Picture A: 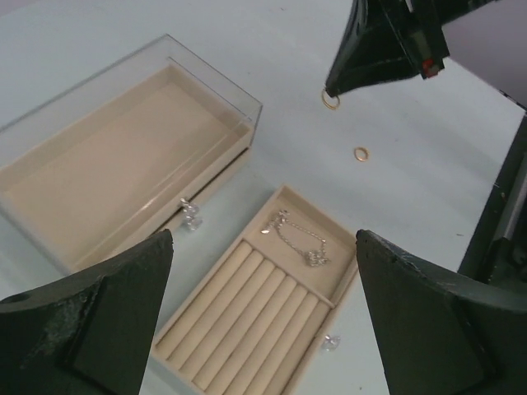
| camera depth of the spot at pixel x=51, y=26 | 44.7 cm. |
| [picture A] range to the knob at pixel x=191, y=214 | 32.8 cm. |
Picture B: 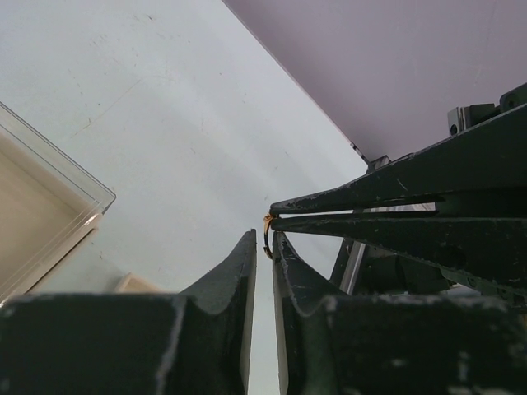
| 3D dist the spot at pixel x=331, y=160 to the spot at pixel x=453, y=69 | 26.8 cm. |
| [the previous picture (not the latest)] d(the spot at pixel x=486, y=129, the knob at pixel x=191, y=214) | 53.6 cm. |
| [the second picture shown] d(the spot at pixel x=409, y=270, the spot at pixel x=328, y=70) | 42.4 cm. |
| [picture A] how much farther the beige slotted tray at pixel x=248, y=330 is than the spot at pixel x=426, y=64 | 8.7 cm. |
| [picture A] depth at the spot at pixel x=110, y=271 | 9.5 cm. |
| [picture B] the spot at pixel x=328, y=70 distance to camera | 66.3 cm. |
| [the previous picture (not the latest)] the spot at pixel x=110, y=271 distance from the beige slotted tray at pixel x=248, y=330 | 25.6 cm. |
